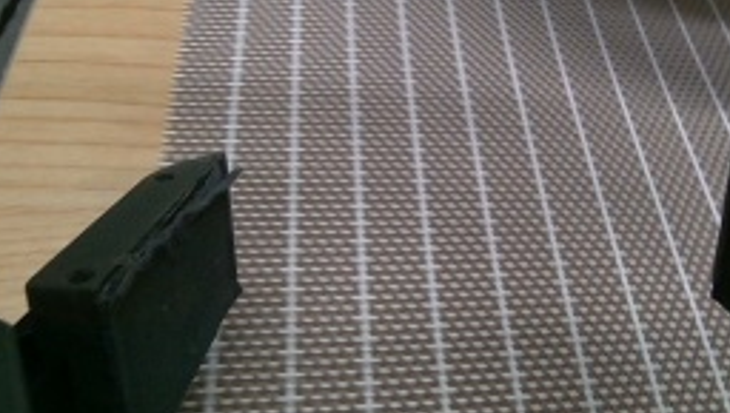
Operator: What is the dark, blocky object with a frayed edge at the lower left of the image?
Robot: A gripper finger
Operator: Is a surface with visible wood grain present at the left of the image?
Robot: Yes, it is.
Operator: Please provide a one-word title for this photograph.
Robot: Stripes
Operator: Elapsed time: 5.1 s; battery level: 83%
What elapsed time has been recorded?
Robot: The recorded elapsed time is 5.1 s.
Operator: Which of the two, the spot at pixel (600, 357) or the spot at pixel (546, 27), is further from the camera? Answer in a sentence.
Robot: The spot at pixel (546, 27) sits farther back.
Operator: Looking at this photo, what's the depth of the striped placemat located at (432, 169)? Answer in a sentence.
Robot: I'd say 129mm.
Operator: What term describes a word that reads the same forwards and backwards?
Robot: A palindrome
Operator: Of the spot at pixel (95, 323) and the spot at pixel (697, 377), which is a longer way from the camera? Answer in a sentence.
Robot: That's the spot at pixel (697, 377).
